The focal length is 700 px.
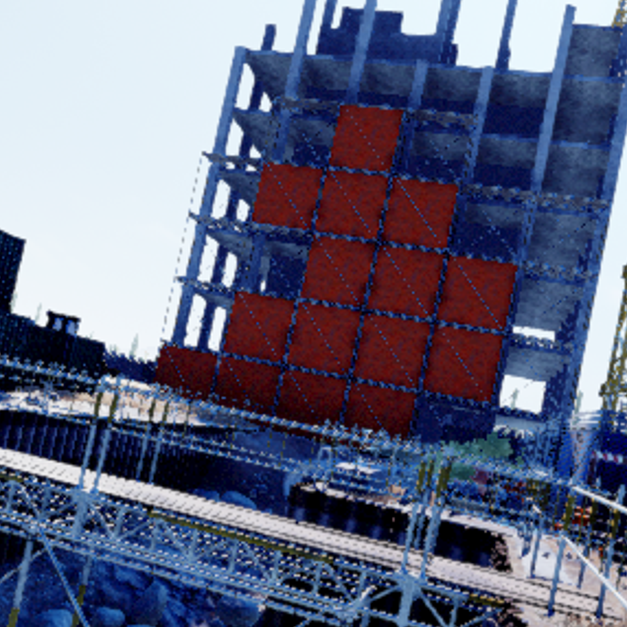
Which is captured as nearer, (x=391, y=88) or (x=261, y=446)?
(x=261, y=446)

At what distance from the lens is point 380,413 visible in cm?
3898

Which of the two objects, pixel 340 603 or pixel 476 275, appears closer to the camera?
pixel 340 603

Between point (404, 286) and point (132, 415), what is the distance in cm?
1913

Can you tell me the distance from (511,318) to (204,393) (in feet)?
60.5

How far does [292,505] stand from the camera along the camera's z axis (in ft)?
44.0

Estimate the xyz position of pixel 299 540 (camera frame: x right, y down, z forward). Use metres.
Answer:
(-0.16, 2.63, 7.83)

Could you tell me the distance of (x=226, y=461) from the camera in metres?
31.0

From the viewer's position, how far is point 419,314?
1557 inches

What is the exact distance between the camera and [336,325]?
133ft

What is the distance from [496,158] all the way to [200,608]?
34.2 m

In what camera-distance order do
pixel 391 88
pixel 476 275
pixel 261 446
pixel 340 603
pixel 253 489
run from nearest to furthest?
pixel 340 603 < pixel 253 489 < pixel 261 446 < pixel 476 275 < pixel 391 88

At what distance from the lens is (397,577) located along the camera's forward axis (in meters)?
7.30

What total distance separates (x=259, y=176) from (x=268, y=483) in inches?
790

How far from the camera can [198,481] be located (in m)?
29.3

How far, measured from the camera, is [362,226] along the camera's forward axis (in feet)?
135

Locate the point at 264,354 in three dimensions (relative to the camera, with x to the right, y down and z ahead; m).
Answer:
(-2.89, 2.59, 41.24)

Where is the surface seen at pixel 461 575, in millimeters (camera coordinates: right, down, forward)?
(1670, 2980, 7649)

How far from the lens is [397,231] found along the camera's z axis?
40.7 metres

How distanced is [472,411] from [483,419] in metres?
2.33

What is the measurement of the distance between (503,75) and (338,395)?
21.6 m

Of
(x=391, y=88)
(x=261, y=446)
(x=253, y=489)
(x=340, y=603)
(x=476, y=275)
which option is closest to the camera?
(x=340, y=603)

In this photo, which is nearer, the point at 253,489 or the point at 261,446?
the point at 253,489
